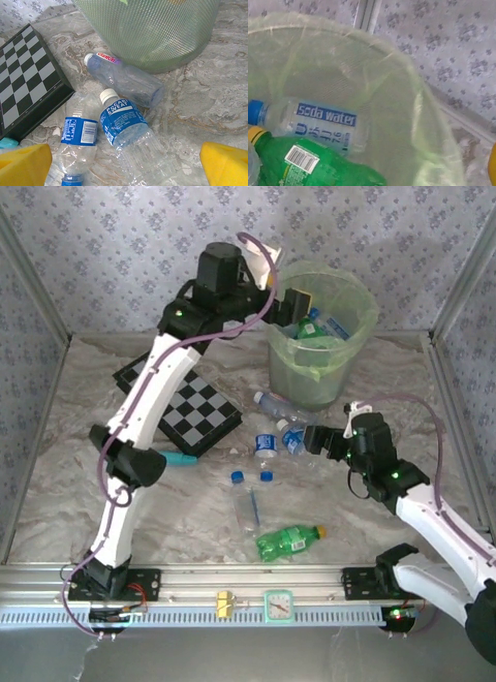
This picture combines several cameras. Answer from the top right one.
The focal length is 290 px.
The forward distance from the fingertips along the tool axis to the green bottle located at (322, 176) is 12.5 cm.
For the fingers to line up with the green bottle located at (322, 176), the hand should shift 2.0 cm to the left.
